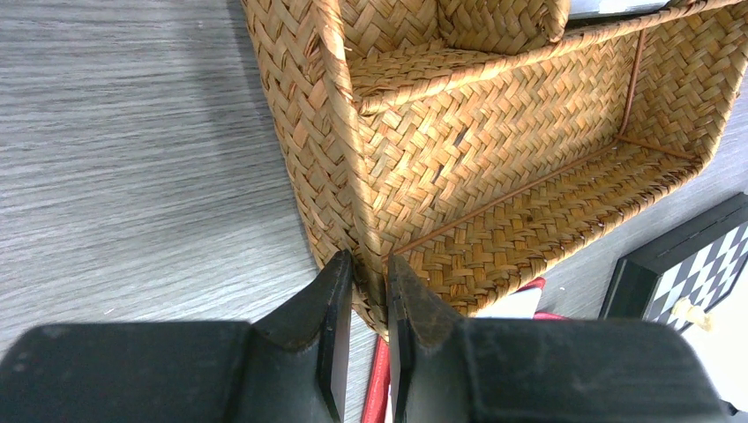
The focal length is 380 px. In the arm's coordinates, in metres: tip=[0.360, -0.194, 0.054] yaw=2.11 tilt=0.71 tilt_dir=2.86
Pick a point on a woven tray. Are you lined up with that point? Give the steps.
Woven tray: pixel (482, 144)
Going straight down, the gripper lands at: (324, 224)
Gap right in the image ≈ 0.094 m
Gap up in the image ≈ 0.027 m
Image right, in the arm's axes = (cos(yaw), sin(yaw)) = (cos(2.11), sin(2.11)) = (-0.513, 0.858)
Image up, in the arm's axes = (-sin(yaw), cos(yaw)) = (-0.858, -0.513)
Move = gap right · image right + gap up · image up = 0.094 · (-0.513, 0.858) + 0.027 · (-0.858, -0.513) = (-0.071, 0.067) m
New position = tip + move = (0.360, -0.194) + (-0.071, 0.067) = (0.289, -0.127) m
Distance to move = √((-0.071)² + 0.067²) = 0.098 m
Lined up (within 0.02 m)? 0.098 ≥ 0.02, so no
